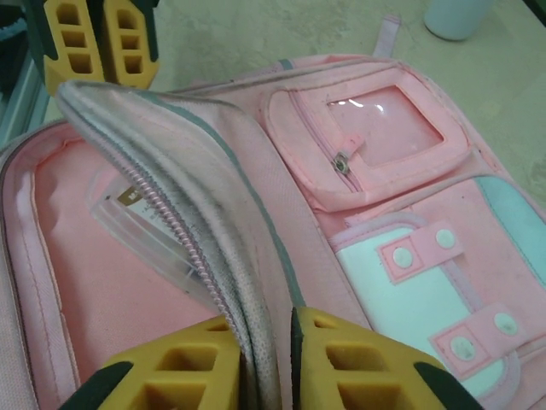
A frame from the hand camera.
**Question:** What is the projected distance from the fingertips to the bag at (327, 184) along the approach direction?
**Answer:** 13.5 cm

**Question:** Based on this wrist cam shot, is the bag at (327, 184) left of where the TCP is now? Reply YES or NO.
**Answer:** NO

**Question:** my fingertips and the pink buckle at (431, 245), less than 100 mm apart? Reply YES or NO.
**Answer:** NO

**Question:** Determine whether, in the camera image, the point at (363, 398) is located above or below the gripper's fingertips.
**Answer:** below

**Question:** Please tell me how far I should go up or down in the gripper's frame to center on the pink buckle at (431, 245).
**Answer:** 4.6 cm down

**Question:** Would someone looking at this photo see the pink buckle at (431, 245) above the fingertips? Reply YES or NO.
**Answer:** YES

